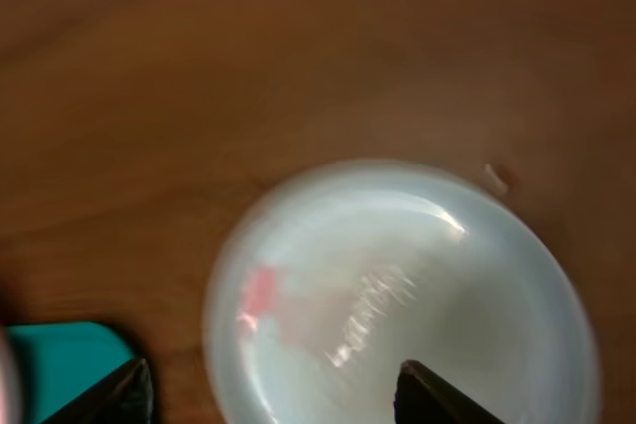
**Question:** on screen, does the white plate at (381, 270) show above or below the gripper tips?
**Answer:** above

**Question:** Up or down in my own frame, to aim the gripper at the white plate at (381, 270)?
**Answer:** down

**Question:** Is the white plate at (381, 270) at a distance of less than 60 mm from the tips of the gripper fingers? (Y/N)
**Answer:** N

